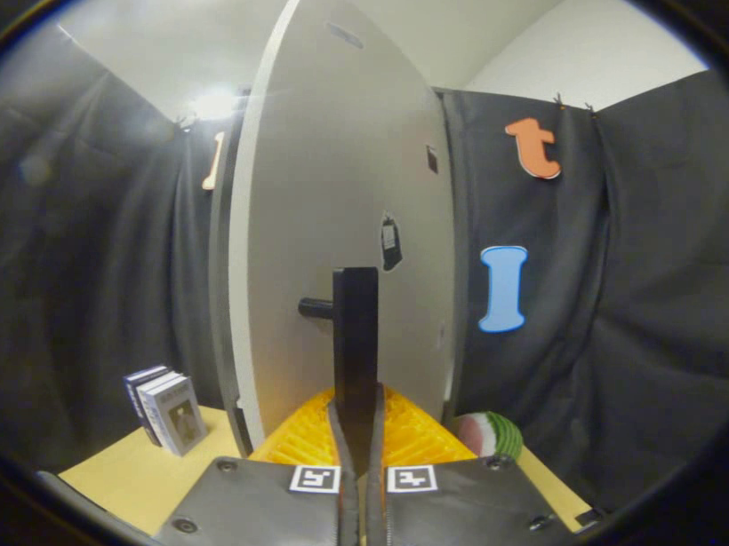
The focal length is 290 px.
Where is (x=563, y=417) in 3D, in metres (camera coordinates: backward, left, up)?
(-0.834, -0.807, -0.680)

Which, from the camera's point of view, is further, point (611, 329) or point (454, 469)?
point (611, 329)

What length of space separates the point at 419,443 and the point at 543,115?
1.239 metres

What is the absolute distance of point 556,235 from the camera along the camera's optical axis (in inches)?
32.94

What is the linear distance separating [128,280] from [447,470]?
989 millimetres

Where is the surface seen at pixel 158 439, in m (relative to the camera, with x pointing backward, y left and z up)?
(-0.463, 0.511, -0.475)

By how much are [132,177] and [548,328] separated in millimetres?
1502

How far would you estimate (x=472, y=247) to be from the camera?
0.922 m

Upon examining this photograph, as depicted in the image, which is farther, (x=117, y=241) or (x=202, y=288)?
(x=202, y=288)

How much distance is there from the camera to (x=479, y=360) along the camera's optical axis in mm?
927

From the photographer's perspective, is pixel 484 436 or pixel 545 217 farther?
pixel 545 217

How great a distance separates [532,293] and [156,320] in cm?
127.8

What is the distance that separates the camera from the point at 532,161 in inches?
32.69

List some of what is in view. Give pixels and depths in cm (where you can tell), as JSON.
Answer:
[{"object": "shoe cabinet door", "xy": [341, 207]}, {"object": "black door handle", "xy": [356, 339]}, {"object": "table", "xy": [147, 472]}, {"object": "green-and-red ball", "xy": [492, 433], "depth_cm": 53.8}]

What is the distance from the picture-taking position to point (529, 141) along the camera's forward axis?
824 millimetres

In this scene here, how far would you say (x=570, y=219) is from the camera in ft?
2.659

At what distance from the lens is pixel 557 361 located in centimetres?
84.6

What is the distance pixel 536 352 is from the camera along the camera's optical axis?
85.9 centimetres
